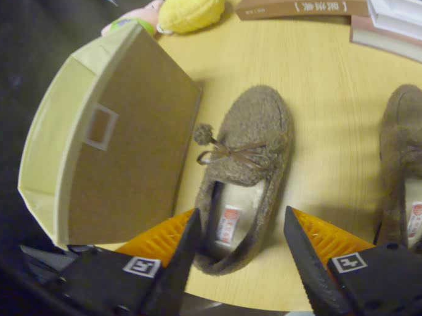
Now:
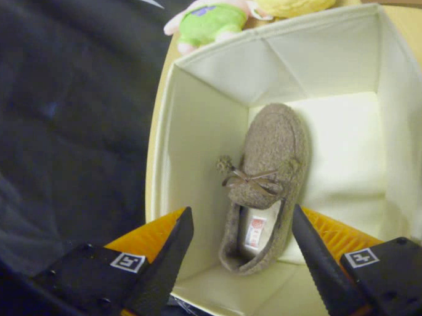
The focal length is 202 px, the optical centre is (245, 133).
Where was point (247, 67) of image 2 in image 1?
[102, 62]
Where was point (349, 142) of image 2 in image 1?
hidden
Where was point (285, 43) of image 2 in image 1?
[109, 48]
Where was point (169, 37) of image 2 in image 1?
hidden
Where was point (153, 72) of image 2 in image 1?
hidden
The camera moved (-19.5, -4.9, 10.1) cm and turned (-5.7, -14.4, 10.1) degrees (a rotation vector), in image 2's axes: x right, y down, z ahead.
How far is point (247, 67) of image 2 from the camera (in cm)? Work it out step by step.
Match in image 1: (102, 62)
Lens distortion: too large to triangulate
Estimated depth ≈ 19.6 cm
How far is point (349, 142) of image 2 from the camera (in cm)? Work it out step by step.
Match in image 1: hidden, so can't triangulate
Estimated depth ≈ 23.8 cm
